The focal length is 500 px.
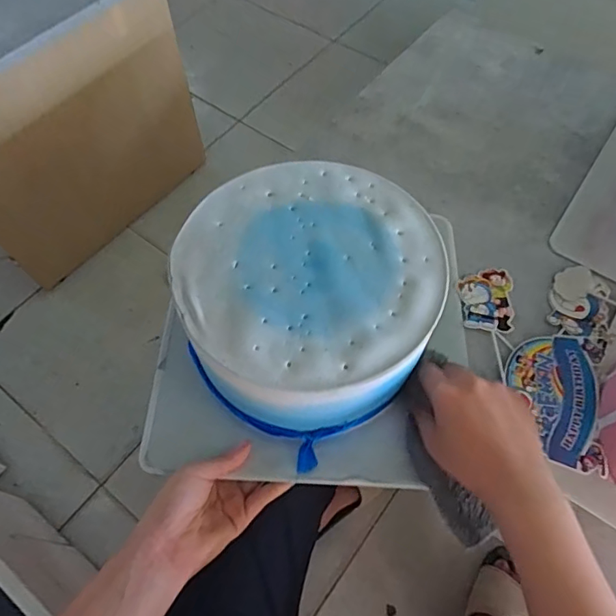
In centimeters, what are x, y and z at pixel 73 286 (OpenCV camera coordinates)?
(-50.1, -4.5, 106.1)

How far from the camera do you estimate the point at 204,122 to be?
1276 millimetres

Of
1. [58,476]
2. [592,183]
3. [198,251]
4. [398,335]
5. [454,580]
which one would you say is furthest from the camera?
[58,476]

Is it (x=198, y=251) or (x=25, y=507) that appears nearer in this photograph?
(x=198, y=251)

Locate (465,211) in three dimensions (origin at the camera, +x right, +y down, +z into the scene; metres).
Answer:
(0.165, -0.101, 0.518)

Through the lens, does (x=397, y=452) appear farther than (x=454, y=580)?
No

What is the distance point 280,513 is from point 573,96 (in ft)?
1.893

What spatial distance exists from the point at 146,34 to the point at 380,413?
0.791 m

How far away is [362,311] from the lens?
34.3 centimetres

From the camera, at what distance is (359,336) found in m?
0.334

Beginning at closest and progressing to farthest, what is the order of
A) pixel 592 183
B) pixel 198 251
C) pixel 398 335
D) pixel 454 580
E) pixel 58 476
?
pixel 398 335 < pixel 198 251 < pixel 592 183 < pixel 454 580 < pixel 58 476

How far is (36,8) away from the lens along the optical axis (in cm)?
73.8

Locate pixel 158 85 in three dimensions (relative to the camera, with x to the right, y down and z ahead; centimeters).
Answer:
(-28.0, -41.7, 93.3)

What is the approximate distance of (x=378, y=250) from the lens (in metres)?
0.371

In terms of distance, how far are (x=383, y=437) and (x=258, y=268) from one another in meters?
0.171

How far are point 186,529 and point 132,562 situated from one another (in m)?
0.039

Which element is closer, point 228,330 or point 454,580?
point 228,330

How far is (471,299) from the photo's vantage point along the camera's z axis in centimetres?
46.4

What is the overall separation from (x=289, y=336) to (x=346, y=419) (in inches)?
3.43

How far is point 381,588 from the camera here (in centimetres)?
78.0

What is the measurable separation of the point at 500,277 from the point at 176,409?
323mm

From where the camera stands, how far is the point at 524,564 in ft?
0.968

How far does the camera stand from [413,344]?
0.331m
